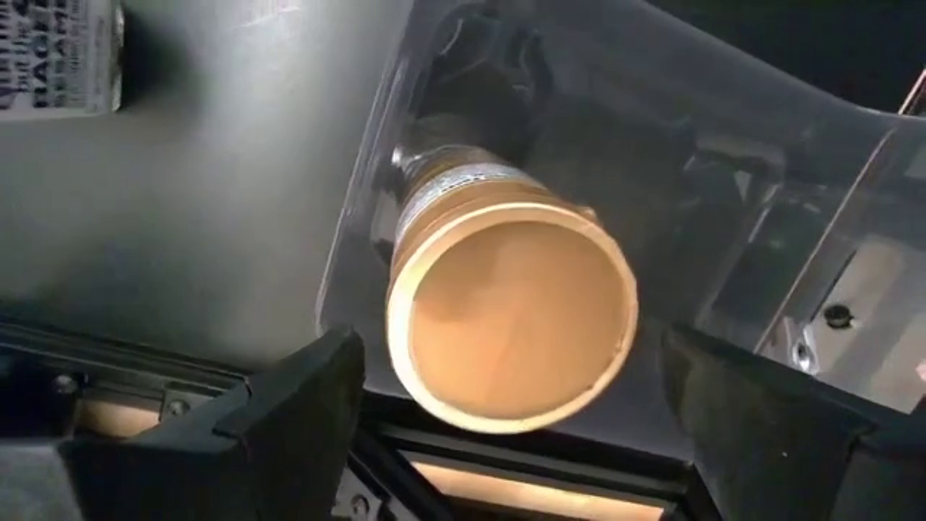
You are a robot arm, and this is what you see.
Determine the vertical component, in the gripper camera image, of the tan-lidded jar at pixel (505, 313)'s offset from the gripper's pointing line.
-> Up: 0.6 cm.
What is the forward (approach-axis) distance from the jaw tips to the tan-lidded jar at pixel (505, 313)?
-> 0.8 cm.
